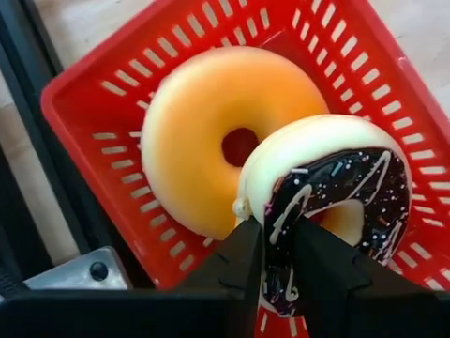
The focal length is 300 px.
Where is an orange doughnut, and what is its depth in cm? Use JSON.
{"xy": [237, 88], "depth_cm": 11.5}
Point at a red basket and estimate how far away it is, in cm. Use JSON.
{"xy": [113, 76], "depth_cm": 11.9}
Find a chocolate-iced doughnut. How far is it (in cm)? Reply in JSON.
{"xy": [307, 173], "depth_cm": 8.9}
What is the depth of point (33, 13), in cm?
16.6
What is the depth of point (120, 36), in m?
0.109
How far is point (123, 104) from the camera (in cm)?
13.0
